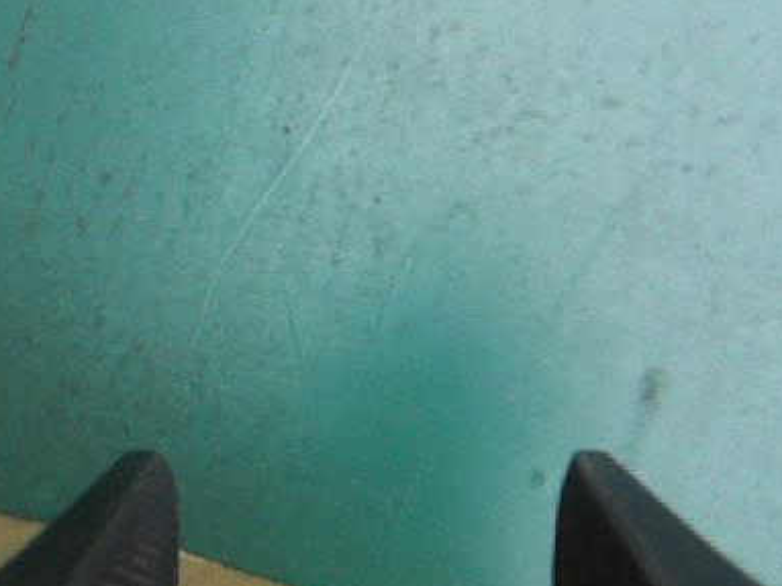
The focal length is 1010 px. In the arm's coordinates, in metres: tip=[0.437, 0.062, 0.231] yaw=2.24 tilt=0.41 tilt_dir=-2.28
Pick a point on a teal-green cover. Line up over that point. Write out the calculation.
Teal-green cover: at (313, 123)
Going straight down, the gripper lands at: (395, 400)
Error right in the image ~ -0.024 m
Error up in the image ~ 0.073 m
Image right, in the arm's axes = (cos(yaw), sin(yaw)) = (cos(2.24), sin(2.24)) = (-0.620, 0.784)
Image up, in the arm's axes = (-sin(yaw), cos(yaw)) = (-0.784, -0.620)
Move = error right * image right + error up * image up = -0.024 * (-0.620, 0.784) + 0.073 * (-0.784, -0.620) = (-0.042, -0.064) m
Goal = tip + move = (0.437, 0.062) + (-0.042, -0.064) = (0.395, -0.002) m
Length of the move = sqrt((-0.042)**2 + (-0.064)**2) = 0.077 m
Lined up already (within 0.02 m)? 0.077 >= 0.02, so no
